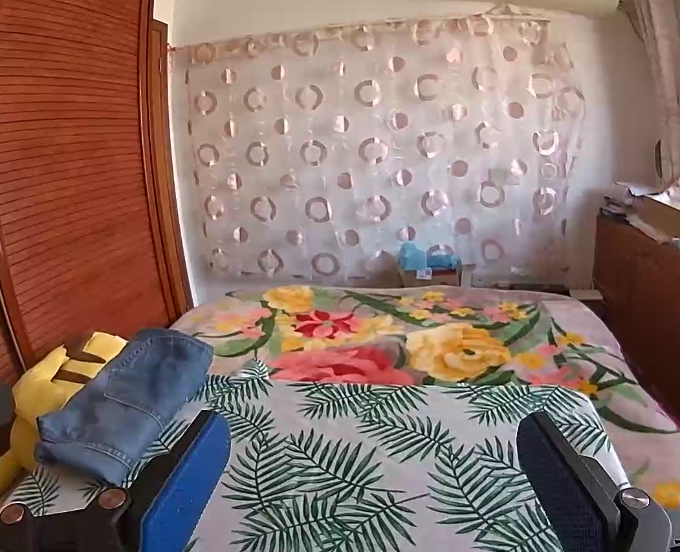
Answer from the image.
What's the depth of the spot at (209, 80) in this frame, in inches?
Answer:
81.0 inches.
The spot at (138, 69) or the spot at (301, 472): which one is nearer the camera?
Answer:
The spot at (301, 472).
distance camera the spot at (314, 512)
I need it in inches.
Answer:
12.7 inches.
